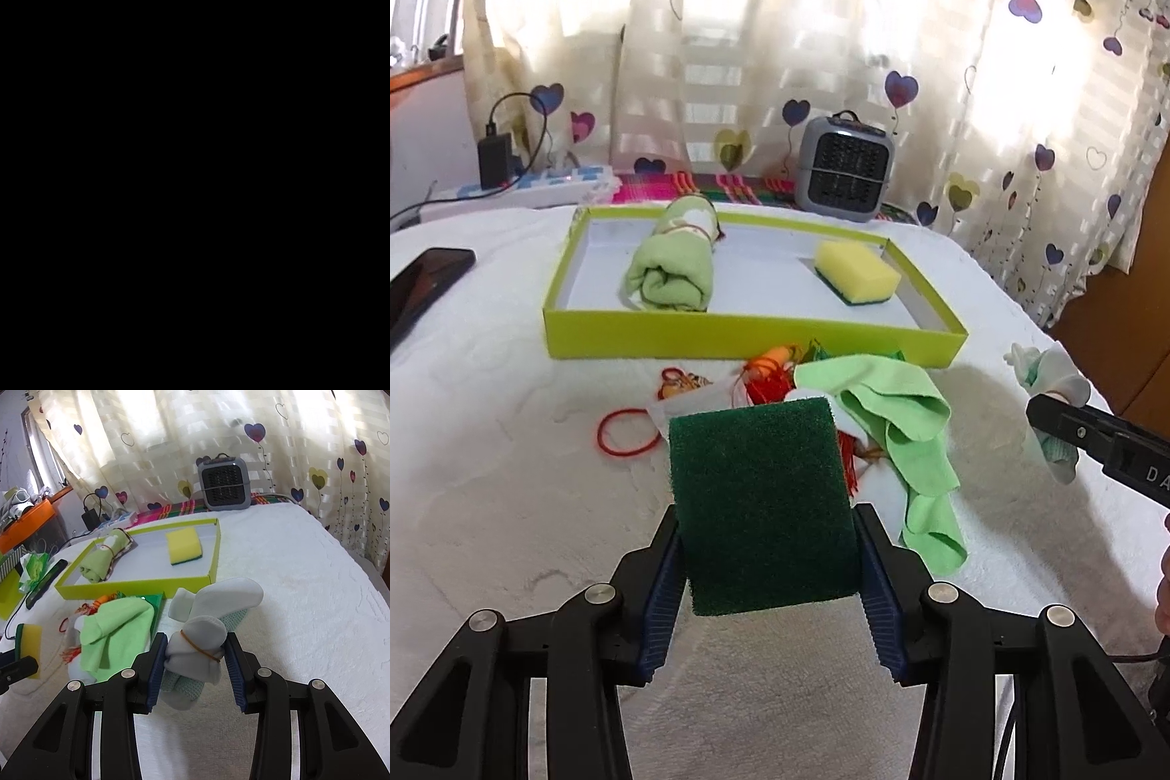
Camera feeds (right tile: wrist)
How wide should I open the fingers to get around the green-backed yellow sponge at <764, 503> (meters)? 0.045 m
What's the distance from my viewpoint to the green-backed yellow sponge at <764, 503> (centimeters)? 10.3 cm
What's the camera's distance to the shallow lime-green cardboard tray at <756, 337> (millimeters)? 233 mm
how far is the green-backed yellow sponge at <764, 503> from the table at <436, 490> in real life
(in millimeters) 167 mm
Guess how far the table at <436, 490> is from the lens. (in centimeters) 14.8 cm
